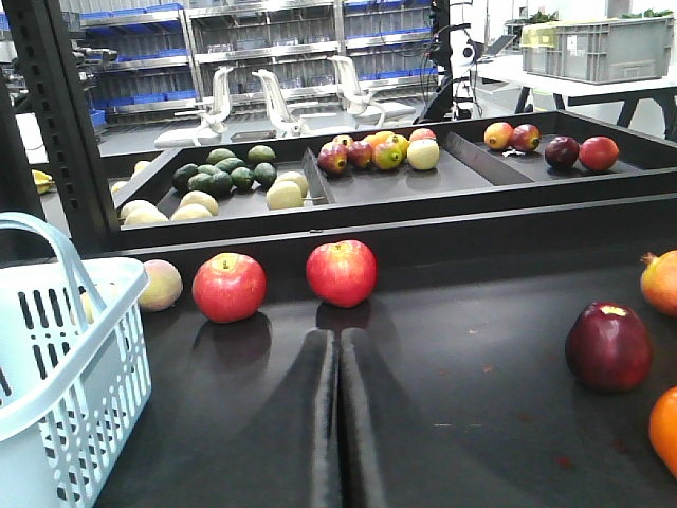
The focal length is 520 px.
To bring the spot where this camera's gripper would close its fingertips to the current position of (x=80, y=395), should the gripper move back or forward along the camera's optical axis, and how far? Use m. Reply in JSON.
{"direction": "forward", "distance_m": 0.295}

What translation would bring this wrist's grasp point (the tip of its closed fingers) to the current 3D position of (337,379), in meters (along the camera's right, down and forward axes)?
(0.000, -0.003, -0.018)

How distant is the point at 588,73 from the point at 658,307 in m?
1.764

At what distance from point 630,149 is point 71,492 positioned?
127.0cm

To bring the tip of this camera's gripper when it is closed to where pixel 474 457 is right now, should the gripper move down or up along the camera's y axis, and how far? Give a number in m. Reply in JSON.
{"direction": "down", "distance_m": 0.160}

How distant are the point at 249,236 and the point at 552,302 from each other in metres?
0.504

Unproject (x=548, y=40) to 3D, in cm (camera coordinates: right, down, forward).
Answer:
(96.4, -89.7, 238.3)

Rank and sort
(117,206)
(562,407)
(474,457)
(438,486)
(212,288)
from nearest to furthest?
1. (438,486)
2. (474,457)
3. (562,407)
4. (212,288)
5. (117,206)

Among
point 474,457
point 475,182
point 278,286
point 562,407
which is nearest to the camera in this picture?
point 474,457

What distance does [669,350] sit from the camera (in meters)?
0.574

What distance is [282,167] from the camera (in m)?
1.549

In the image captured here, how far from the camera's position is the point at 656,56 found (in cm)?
200.6

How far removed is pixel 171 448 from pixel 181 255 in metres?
0.361

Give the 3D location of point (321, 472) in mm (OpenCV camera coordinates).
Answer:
(-2, 31, 69)

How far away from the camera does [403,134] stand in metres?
1.586

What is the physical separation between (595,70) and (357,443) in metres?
2.316

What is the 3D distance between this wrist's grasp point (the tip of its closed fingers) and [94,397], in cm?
39.1

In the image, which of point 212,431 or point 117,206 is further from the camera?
point 117,206

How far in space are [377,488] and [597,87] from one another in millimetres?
2298

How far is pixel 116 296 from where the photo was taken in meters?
0.476

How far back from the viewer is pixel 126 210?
101.4 cm

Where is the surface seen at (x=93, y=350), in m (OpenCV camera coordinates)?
(-0.191, 0.089, 0.417)

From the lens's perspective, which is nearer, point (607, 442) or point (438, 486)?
point (438, 486)

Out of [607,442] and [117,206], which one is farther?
[117,206]

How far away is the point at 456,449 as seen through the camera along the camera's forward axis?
0.071 metres

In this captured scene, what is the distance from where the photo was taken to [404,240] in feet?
2.706

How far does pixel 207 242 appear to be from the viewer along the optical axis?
2.733 feet
